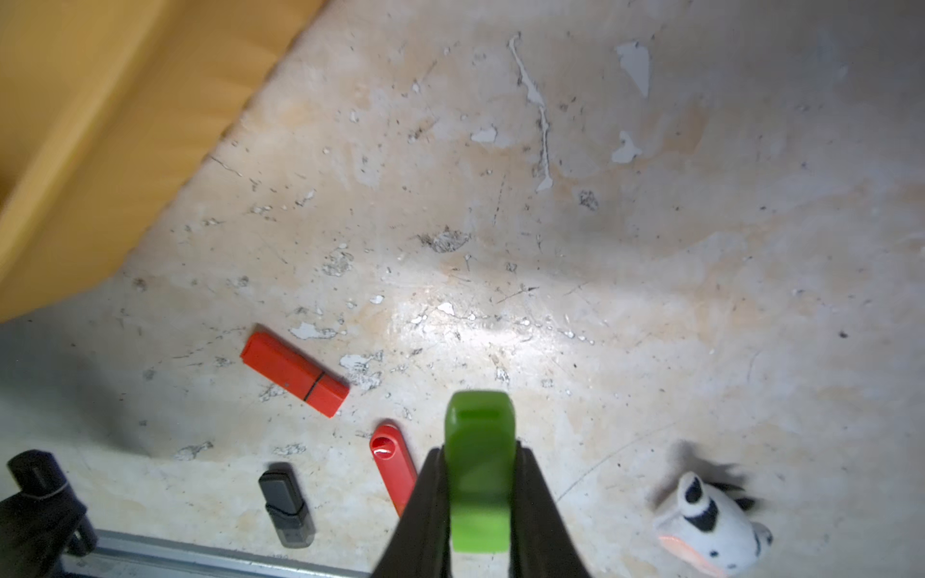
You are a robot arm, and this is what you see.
The red flash drive at pixel column 268, row 356 has a width of 1.8 centimeters.
The longest side of the red flash drive at pixel column 268, row 356 is approximately 5.4 centimeters.
